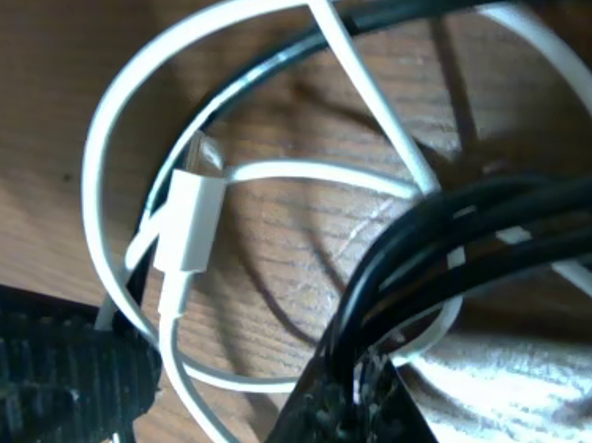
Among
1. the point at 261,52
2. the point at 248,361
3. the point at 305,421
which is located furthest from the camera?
the point at 248,361

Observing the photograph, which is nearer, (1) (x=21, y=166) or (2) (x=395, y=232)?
(2) (x=395, y=232)

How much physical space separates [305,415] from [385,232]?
3.5 centimetres

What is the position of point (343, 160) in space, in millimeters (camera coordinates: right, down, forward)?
(9, -12, 99)

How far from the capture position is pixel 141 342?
0.110 meters

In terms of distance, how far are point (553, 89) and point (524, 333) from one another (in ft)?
0.142

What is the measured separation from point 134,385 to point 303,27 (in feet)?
0.257

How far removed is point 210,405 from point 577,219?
0.348ft

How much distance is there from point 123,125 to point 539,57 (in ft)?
0.310

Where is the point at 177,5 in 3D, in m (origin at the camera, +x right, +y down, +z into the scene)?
(-0.025, -0.046, 0.109)

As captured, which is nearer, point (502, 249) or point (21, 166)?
point (502, 249)

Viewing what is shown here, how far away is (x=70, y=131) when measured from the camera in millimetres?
140

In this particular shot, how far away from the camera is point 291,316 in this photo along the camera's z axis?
0.118 m

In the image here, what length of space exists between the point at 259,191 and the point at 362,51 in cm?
3.8

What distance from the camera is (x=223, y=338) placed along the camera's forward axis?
0.132 m

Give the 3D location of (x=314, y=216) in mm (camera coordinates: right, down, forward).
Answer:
(4, -1, 107)

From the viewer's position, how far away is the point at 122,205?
13.7 centimetres

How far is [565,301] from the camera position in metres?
0.085

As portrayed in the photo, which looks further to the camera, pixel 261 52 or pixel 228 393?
pixel 228 393

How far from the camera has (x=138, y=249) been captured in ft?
0.346

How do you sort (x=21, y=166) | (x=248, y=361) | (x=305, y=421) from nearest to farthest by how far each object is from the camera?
(x=305, y=421) → (x=248, y=361) → (x=21, y=166)

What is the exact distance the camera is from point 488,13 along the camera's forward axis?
0.251ft

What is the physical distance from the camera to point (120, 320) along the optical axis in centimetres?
11.0
